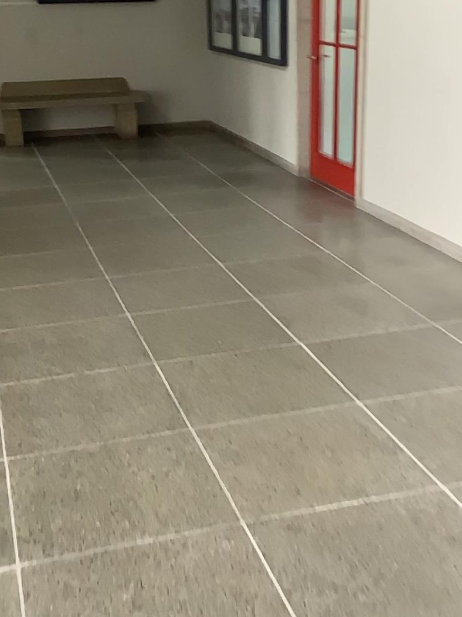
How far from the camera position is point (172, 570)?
2.71 m

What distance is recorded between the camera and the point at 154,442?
3.47 meters

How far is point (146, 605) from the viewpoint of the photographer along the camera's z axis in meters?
2.57

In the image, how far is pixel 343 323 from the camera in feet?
14.9

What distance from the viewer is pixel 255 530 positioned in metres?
2.90

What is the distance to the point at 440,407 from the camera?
3678mm

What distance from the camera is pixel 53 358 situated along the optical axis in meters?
4.26

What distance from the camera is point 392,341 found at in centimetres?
432

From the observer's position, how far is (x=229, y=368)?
4.11 meters
